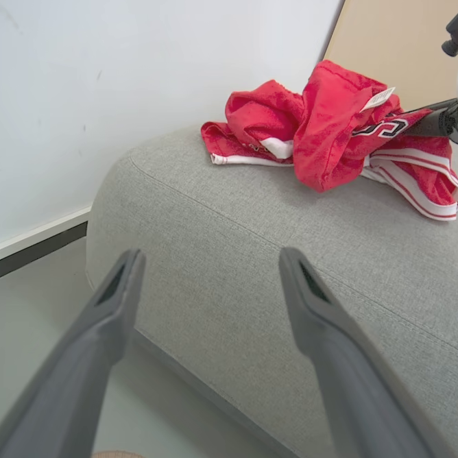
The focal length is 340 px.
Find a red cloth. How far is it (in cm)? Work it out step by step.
Pixel: (311, 130)
Edge pixels: (228, 100), (450, 160)
Size in pixels = √((450 − 228)² + (160 − 100)²) = 230 px
Real size ≈ 25.8 cm
Distance from the camera = focal length × real size / size in pixels = 340 × 25.8 / 230 = 38.1 cm
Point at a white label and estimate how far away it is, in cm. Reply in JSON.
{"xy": [382, 98], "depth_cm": 35.5}
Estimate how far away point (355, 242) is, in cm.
34.4
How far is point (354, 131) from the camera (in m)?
0.356
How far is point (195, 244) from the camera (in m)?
0.370
